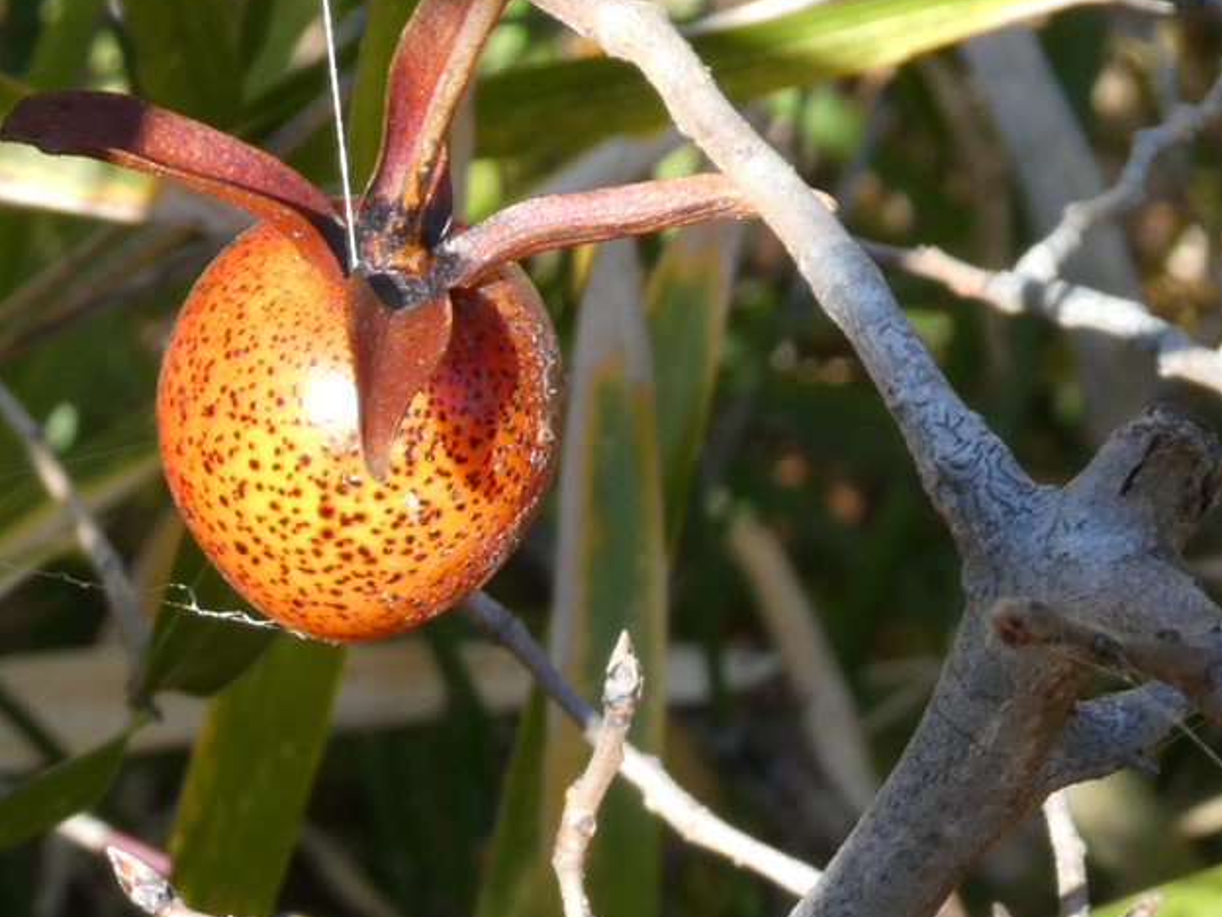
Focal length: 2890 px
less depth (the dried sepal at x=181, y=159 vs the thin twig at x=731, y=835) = The dried sepal.
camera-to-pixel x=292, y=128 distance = 221 mm.
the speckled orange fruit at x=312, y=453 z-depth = 132 mm.
